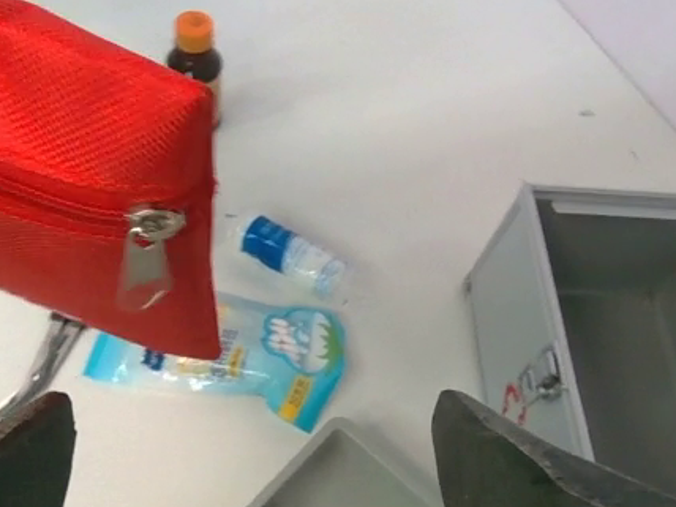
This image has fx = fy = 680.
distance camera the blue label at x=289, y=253 491 mm
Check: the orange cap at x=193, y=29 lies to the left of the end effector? yep
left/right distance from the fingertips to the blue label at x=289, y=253 right: 24 mm
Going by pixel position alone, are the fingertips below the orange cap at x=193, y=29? yep
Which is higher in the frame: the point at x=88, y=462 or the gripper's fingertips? the gripper's fingertips
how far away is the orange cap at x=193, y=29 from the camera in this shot 498 mm
